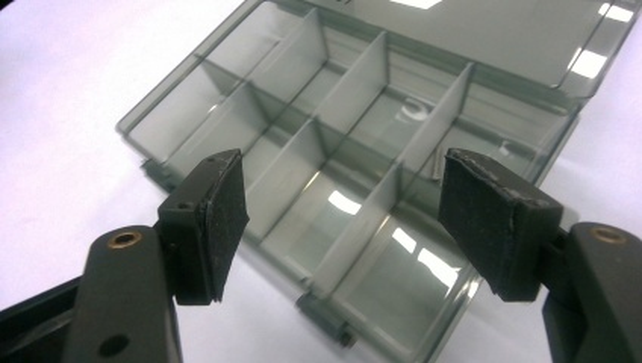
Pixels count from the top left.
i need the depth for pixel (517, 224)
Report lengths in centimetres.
roughly 7.0 centimetres
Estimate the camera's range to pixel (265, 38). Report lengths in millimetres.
roughly 230 millimetres
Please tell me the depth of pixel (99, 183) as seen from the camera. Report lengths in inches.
roughly 8.8 inches
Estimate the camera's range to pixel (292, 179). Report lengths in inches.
roughly 6.9 inches
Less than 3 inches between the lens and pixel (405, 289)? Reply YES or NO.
NO
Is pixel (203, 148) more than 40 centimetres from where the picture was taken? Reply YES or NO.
NO
